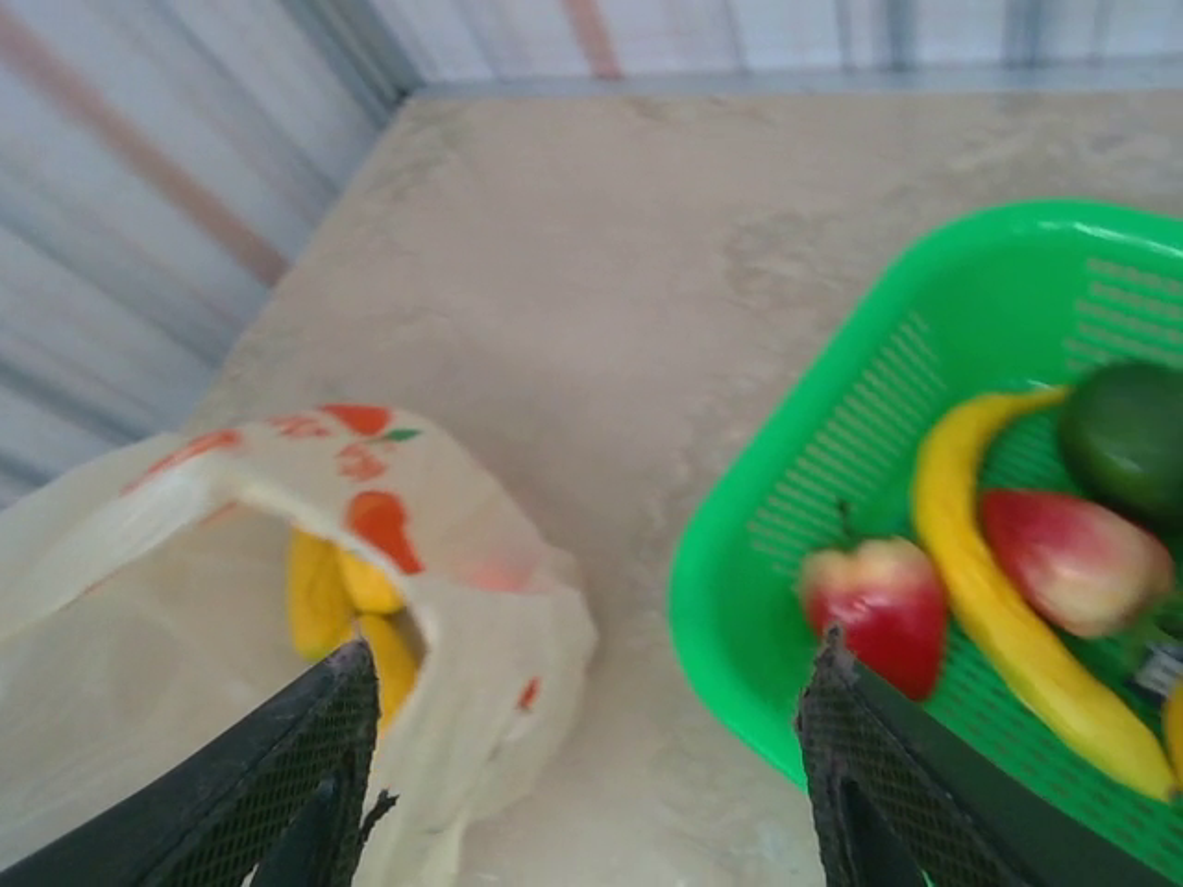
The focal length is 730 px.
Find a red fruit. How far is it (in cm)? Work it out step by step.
Location: (1085, 568)
Endpoints: (1037, 610), (1099, 506)
Size in the image = sqrt((1099 - 1037)**2 + (610 - 506)**2) = 121 px
Physical size ~ 4.8 cm
Depth = focal length * physical size / size in the image = 730 * 4.8 / 121 = 29.0 cm
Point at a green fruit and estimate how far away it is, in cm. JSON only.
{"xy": [1122, 414], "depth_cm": 29.8}
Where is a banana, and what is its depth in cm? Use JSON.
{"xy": [1037, 666], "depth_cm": 28.8}
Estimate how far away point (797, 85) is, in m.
0.573
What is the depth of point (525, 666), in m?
0.303
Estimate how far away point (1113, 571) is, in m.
0.272
